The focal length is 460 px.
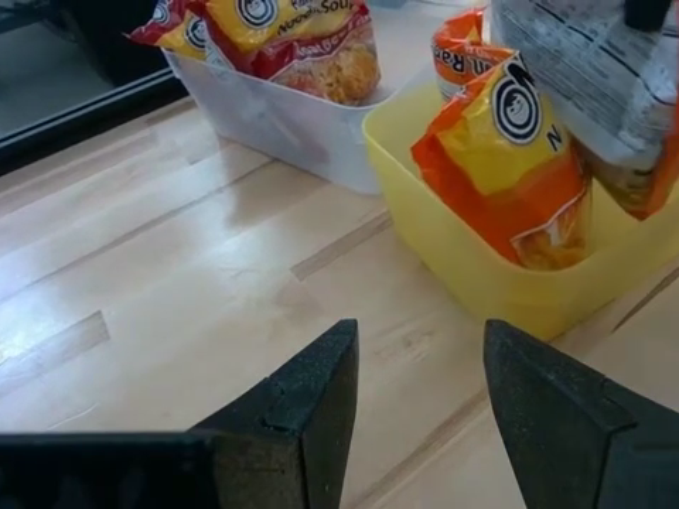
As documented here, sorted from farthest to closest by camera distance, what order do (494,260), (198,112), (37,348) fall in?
(198,112) > (37,348) > (494,260)

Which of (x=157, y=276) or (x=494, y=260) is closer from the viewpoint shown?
(x=494, y=260)

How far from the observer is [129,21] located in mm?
2246

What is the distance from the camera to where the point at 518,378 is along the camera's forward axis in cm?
8.1

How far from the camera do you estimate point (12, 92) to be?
2588mm

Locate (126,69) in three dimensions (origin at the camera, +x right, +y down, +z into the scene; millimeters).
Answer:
(-1054, -920, 2379)

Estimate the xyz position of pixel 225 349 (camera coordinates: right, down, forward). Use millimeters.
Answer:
(-55, 47, 228)

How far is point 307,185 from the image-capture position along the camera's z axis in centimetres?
29.9

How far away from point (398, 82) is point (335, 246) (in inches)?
6.79

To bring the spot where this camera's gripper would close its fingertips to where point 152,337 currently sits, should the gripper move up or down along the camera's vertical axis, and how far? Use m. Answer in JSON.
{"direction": "down", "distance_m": 0.022}

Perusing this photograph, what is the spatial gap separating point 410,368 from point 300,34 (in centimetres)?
20.8

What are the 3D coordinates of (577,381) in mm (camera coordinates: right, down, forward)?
(38, 20, 70)

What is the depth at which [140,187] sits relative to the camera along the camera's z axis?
33.0 cm

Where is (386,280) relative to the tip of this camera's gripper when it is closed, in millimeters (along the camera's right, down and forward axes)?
(5, -6, 129)

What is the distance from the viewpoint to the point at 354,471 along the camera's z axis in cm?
17.9

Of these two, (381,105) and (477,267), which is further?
(381,105)

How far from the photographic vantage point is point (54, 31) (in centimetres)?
300.5

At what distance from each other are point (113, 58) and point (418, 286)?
2558 millimetres

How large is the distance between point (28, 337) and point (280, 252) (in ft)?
0.462

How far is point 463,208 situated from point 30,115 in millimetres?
2770

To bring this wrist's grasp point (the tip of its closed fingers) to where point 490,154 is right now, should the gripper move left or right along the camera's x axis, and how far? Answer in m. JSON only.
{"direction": "right", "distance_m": 0.034}

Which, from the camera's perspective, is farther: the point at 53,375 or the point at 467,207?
the point at 53,375

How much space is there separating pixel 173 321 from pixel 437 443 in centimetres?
14.8

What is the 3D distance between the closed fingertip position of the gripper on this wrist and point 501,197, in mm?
84

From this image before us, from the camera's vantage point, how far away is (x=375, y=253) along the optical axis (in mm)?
251

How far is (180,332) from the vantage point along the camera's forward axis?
241 mm

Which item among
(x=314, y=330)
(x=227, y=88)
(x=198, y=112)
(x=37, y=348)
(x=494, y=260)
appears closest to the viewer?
(x=494, y=260)
